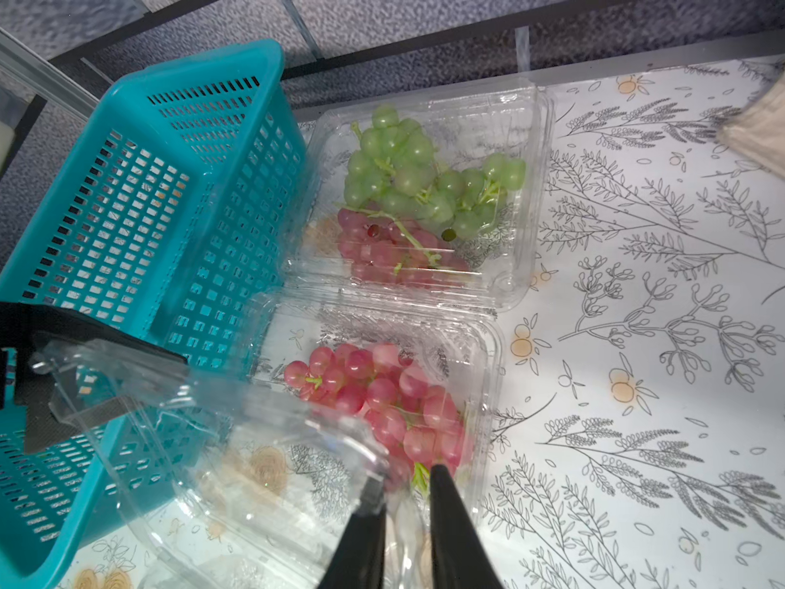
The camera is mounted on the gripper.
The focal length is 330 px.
[request] Report fingertip-to-lid at [423, 185] range. Give it in cm.
[reply] 17.9
